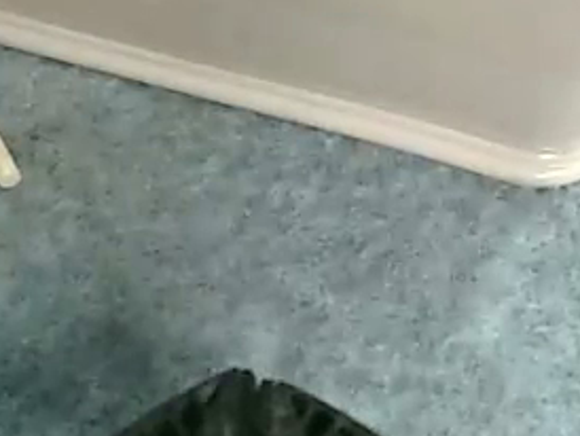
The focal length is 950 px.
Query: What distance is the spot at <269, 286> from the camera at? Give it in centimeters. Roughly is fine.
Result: About 17 centimeters from the camera.
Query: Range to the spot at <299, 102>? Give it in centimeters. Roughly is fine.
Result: 18 centimeters or so.
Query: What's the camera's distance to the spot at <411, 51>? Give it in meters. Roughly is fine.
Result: Looks like 0.16 meters.
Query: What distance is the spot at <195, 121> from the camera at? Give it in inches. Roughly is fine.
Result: About 7 inches.
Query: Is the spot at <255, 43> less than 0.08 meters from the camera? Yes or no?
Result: no
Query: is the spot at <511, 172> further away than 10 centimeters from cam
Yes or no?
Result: yes
